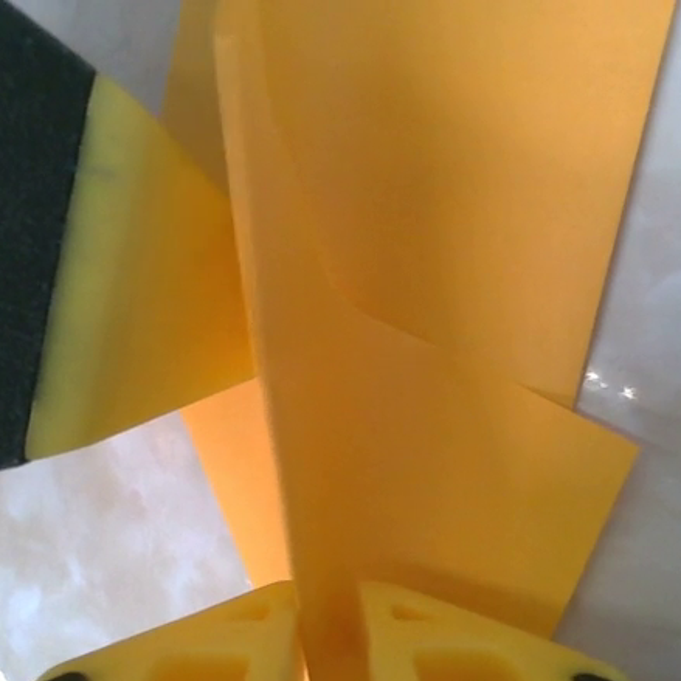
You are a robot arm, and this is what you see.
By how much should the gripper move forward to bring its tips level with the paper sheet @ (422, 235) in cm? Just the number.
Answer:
2.5
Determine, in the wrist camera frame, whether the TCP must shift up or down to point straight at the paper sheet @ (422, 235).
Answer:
up
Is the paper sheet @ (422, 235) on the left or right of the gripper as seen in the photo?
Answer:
right
